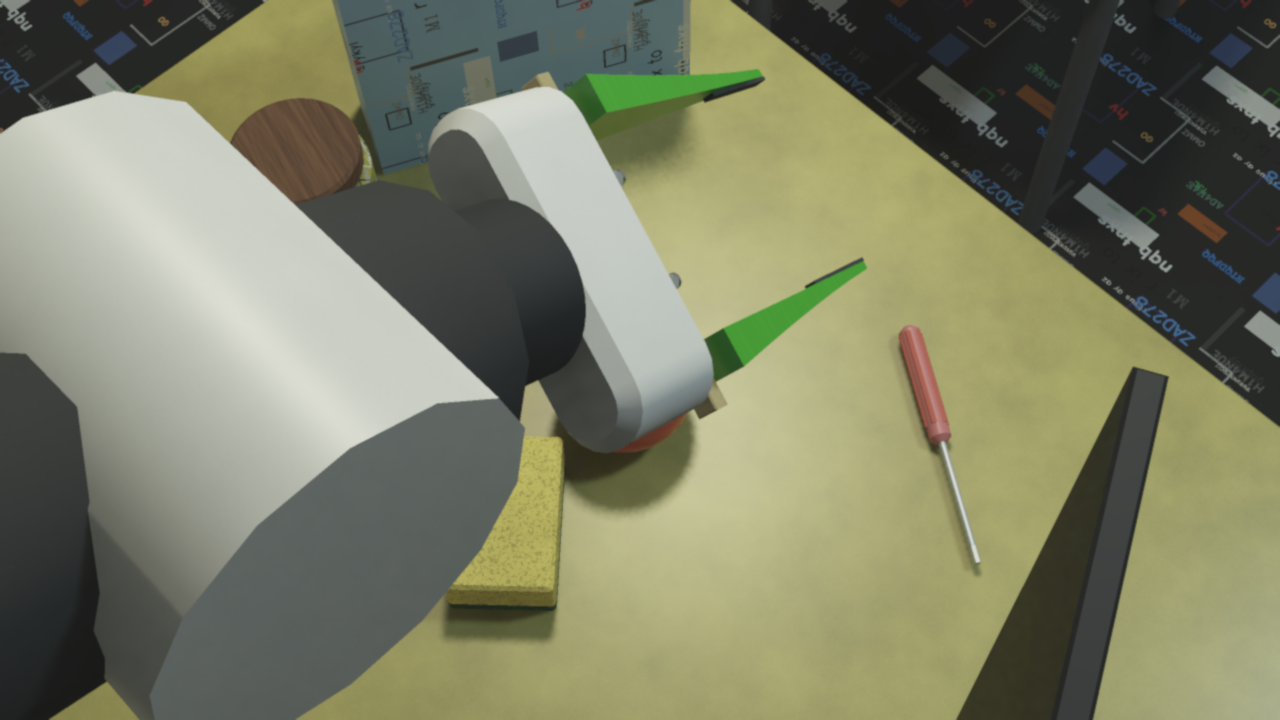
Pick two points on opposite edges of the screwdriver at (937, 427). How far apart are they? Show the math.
Real size ~ 14.2 cm
Edges: (907, 325), (978, 564)
Size in pixels = sqrt((978 - 907)**2 + (564 - 325)**2) = 249 px
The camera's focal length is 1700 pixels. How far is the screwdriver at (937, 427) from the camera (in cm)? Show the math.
Depth = focal length * real size / size in pixels = 1700 * 14.2 / 249 = 96.9 cm
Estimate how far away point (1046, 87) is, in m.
2.109
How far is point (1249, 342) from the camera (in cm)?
193.3
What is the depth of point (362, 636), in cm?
39.4
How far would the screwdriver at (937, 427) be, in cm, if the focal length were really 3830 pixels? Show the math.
Depth = focal length * real size / size in pixels = 3830 * 14.2 / 249 = 218.4 cm
